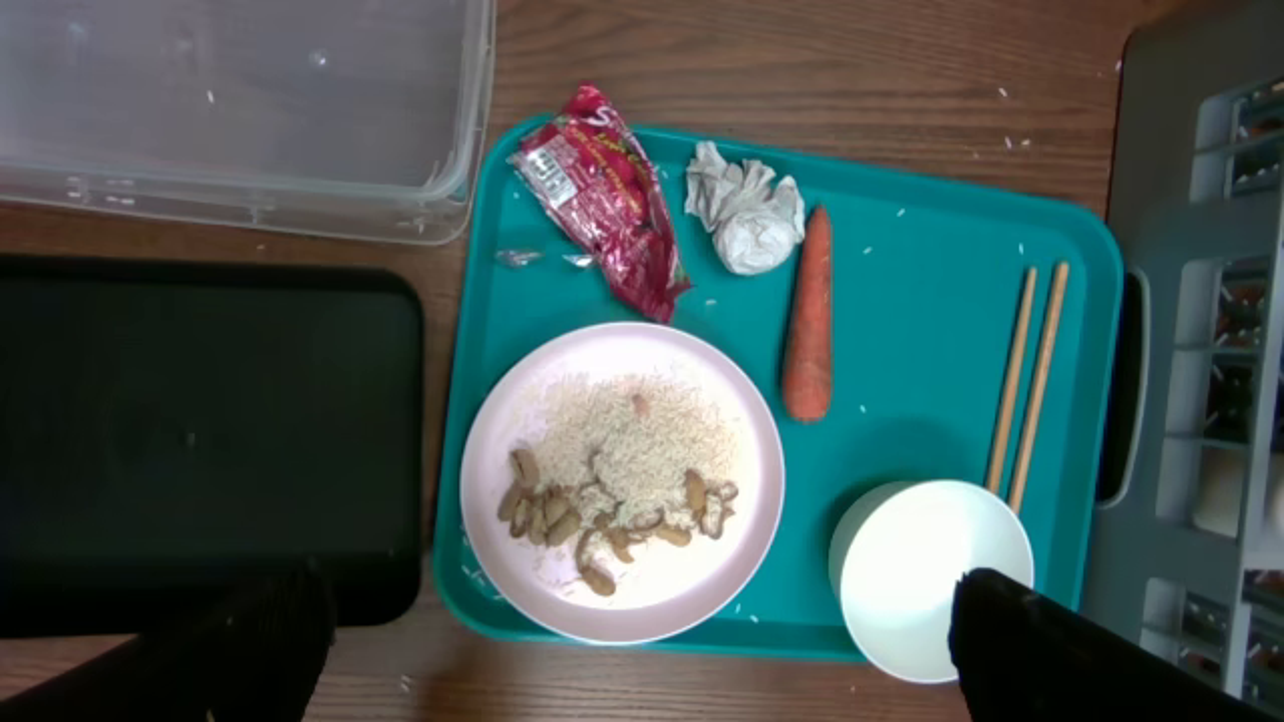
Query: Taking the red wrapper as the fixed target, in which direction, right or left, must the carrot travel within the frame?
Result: Left.
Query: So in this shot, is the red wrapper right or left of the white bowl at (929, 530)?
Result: Left.
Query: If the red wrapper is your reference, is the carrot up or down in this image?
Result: Down.
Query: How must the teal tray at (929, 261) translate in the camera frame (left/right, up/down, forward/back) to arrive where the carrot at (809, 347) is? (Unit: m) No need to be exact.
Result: 0.09 meters left; 0.06 meters down; 0.03 meters back.
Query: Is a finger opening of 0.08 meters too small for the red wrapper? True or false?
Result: False.
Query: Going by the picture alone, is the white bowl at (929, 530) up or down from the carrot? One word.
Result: Down.
